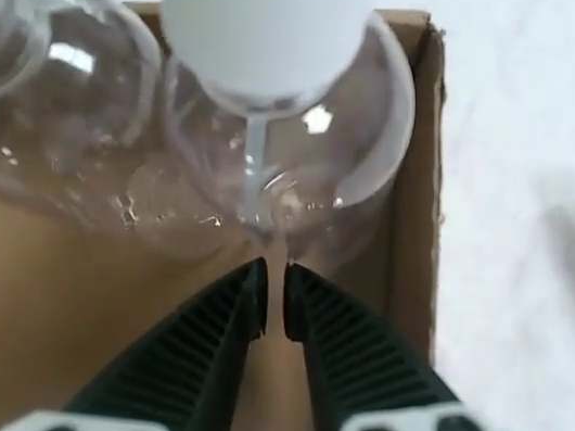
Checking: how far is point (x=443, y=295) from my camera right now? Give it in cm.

15.7 cm.

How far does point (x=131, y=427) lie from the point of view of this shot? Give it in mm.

76 mm.

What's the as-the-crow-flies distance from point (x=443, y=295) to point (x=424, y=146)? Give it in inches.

2.2 in.

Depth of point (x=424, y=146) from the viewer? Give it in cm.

12.6 cm.

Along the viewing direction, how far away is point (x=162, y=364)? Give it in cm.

9.5 cm.

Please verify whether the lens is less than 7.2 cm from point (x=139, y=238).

No.

